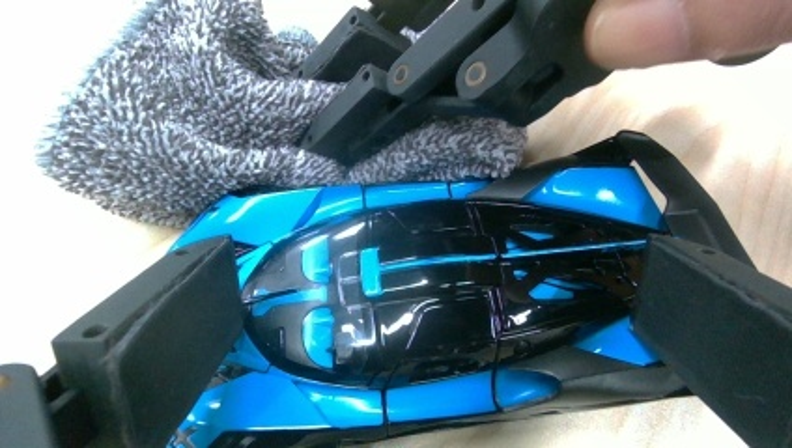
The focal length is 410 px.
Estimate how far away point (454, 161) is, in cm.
11.0
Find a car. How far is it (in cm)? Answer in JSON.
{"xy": [438, 294], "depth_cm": 8.7}
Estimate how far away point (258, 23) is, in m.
0.118
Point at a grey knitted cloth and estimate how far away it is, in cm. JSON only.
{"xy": [187, 112], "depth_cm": 10.7}
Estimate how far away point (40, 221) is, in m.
0.132
